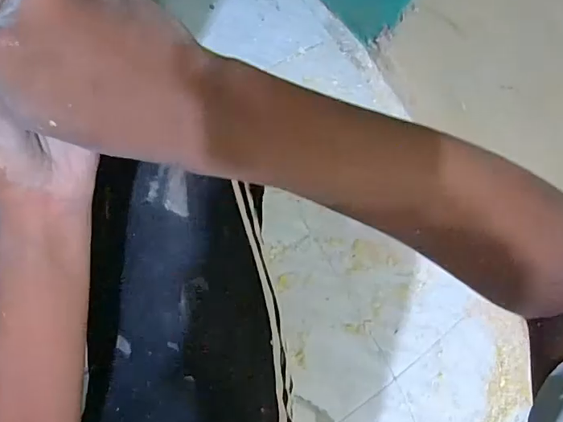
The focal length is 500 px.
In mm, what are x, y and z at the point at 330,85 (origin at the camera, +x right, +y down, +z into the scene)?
(108, -248, 969)

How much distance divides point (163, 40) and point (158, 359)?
266 mm

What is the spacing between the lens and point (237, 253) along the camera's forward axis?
40.6 centimetres

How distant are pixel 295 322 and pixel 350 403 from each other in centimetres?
17.6

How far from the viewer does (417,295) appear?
91.0 cm

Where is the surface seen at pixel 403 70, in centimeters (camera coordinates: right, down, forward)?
(25.7, -27.8, 94.8)

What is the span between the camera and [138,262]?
383 mm

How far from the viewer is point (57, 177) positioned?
0.24 meters

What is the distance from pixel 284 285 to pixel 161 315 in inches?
18.33

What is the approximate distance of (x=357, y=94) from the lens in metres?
0.98

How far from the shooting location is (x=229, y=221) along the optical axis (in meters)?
0.41

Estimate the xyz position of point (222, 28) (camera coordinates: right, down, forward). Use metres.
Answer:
(-0.098, -0.361, 0.932)

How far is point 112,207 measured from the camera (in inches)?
15.43

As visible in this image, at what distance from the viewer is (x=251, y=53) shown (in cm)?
92.7

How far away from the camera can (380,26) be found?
938mm
